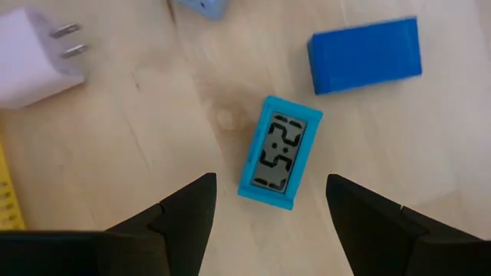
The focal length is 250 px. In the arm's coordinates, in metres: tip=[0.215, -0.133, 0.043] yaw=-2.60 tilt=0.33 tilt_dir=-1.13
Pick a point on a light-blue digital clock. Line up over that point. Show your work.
Light-blue digital clock: pixel (279, 150)
Spot straight below the gripper: (262, 170)
Offset right in the image ~ 0.011 m
Offset up in the image ~ 0.012 m
Image right, in the arm's axes = (cos(yaw), sin(yaw)) = (cos(-2.60), sin(-2.60)) = (-0.857, -0.516)
Image up, in the arm's axes = (-sin(yaw), cos(yaw)) = (0.516, -0.857)
Move = offset right * image right + offset up * image up = 0.011 * (-0.857, -0.516) + 0.012 * (0.516, -0.857) = (-0.003, -0.016) m
Target = tip + move = (0.215, -0.133) + (-0.003, -0.016) = (0.212, -0.149) m
Length of the move = sqrt((-0.003)**2 + (-0.016)**2) = 0.016 m
Already lined up (within 0.02 m)? 0.016 < 0.02, so yes
